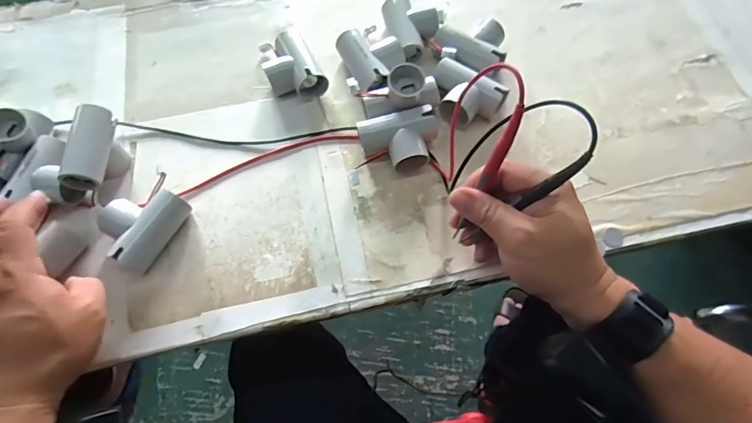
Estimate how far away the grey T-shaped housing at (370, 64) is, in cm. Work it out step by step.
Edge pixels: (348, 29), (380, 86)
Real size ~ 6.9 cm
Size in pixels = sqrt((380 - 348)**2 + (86 - 29)**2) = 65 px
Focal length ~ 430 px
Depth = focal length * real size / size in pixels = 430 * 6.9 / 65 = 45.6 cm
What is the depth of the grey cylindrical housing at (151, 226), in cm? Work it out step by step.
Edge pixels: (168, 190), (115, 260)
Real size ~ 7.9 cm
Size in pixels = sqrt((168 - 115)**2 + (260 - 190)**2) = 88 px
Depth = focal length * real size / size in pixels = 430 * 7.9 / 88 = 38.6 cm
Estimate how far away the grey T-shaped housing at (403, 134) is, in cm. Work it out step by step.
Edge pixels: (360, 143), (440, 122)
Real size ~ 7.9 cm
Size in pixels = sqrt((440 - 360)**2 + (143 - 122)**2) = 83 px
Depth = focal length * real size / size in pixels = 430 * 7.9 / 83 = 40.9 cm
